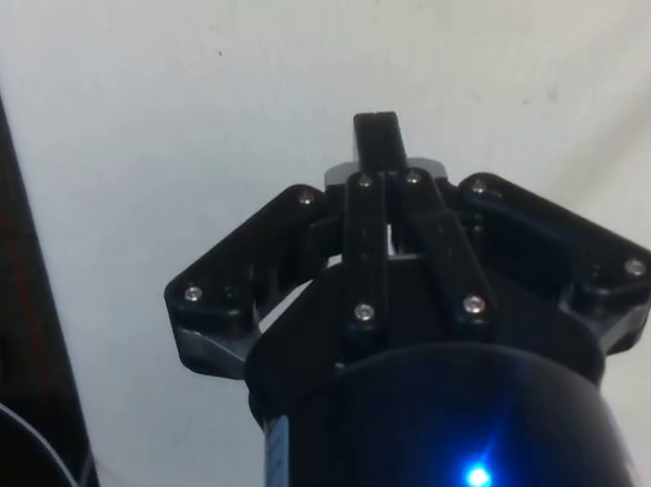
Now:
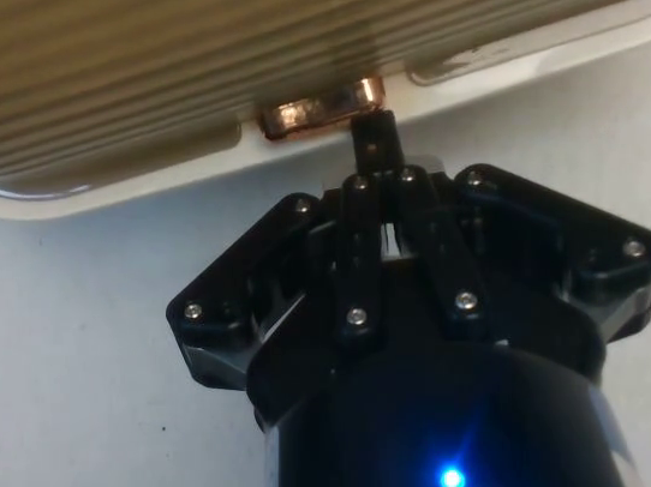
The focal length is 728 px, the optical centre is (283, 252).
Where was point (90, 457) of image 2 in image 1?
[152, 67]
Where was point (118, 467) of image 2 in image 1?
[175, 80]
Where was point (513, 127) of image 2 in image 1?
out of view
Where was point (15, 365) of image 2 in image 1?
out of view
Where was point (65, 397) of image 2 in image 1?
[138, 8]
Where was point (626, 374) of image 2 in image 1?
[623, 53]
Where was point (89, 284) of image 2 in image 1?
out of view
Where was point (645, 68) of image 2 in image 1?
out of view
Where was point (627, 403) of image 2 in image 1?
[616, 78]
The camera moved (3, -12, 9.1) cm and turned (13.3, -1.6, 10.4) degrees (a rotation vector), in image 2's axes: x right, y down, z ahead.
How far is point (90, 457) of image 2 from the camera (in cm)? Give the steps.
Match in image 1: (152, 67)
Lens distortion: small
Corrected for the turn = (152, 67) rotated by (-13.3, 1.6, -10.4) degrees = (161, 263)
Parallax in y = 263 - 457 = -194 px
Pixels from centre = 263 - 252 = 11 px
Depth = (focal length * move down - pixels from centre * move ahead) / parallax = (728 * (-12) - 11 * 9.1) / (-194) = (-8736 - 100.1) / (-194) = -8836.1 / (-194) = 45.5 cm
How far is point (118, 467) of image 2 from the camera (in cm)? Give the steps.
Match in image 1: (175, 80)
Lens distortion: small
Corrected for the turn = (175, 80) rotated by (-13.3, 1.6, -10.4) degrees = (185, 271)
Parallax in y = 271 - 467 = -196 px
Pixels from centre = 271 - 252 = 19 px
Depth = (focal length * move down - pixels from centre * move ahead) / parallax = (728 * (-12) - 19 * 9.1) / (-196) = (-8736 - 172.9) / (-196) = -8908.9 / (-196) = 45.5 cm
